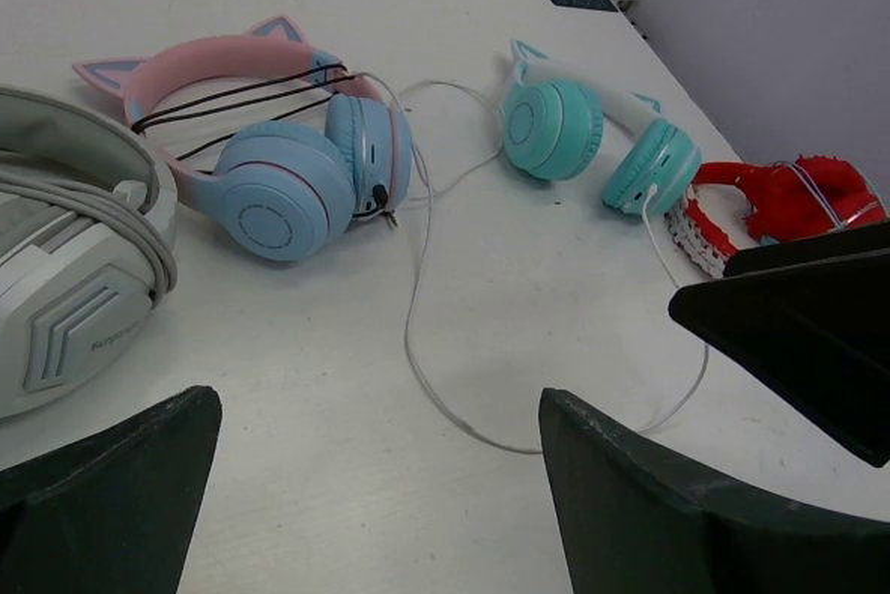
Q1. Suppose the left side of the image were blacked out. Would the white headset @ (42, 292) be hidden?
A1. yes

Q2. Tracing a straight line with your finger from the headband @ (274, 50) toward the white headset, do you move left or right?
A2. left

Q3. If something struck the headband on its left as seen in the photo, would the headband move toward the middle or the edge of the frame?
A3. the middle

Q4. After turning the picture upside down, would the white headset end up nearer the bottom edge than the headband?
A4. no

